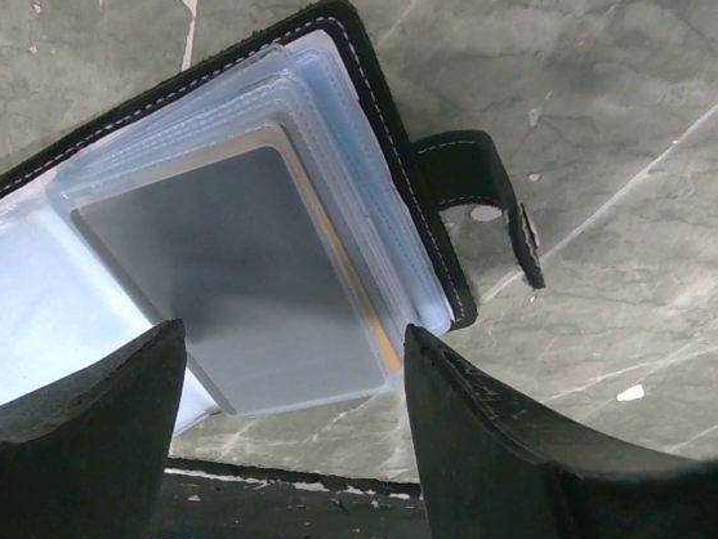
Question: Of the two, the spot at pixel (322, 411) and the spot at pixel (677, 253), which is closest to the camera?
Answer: spot at pixel (677, 253)

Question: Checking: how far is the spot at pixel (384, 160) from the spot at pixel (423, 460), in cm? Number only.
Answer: 6.9

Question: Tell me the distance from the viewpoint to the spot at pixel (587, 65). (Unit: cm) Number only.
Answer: 13.3

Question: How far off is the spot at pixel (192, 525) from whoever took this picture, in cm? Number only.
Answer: 24.8

